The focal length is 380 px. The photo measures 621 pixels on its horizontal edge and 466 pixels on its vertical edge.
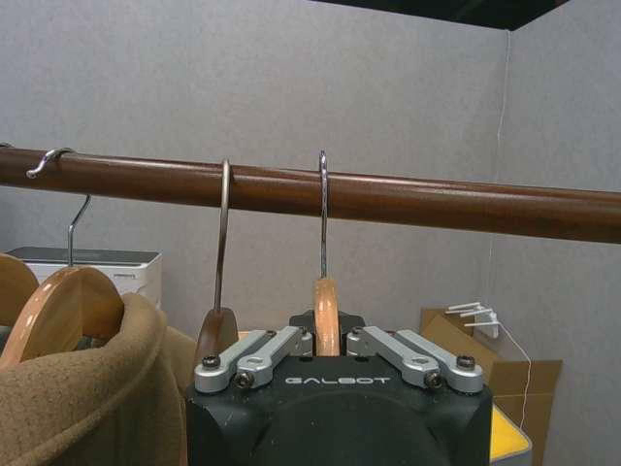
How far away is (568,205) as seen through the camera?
0.20 metres

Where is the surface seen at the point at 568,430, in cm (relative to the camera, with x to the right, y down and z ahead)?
(99.1, 73.7, 143.9)

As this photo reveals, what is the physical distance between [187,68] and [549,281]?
5.828 feet

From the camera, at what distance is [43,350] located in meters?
0.21

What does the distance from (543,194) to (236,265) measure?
1707mm

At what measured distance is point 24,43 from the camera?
1548mm

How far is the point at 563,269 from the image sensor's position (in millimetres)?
1481

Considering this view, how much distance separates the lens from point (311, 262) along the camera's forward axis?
1893 millimetres

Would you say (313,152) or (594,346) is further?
(313,152)

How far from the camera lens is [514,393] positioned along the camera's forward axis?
1.49m

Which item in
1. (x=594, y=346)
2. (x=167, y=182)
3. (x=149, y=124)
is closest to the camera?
(x=167, y=182)

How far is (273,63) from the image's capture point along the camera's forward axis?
1714 mm

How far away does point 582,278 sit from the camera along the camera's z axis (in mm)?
1400

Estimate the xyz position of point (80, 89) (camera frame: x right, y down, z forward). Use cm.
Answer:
(-96.5, -62.5, 160.7)

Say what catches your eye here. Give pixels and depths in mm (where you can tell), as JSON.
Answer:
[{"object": "horizontal bar", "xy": [437, 199], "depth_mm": 204}, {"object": "light wooden hanger", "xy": [327, 309]}]

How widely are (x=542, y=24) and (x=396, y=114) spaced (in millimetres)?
689

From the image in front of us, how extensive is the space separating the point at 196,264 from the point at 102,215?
46.9cm

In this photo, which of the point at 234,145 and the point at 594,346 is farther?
the point at 234,145
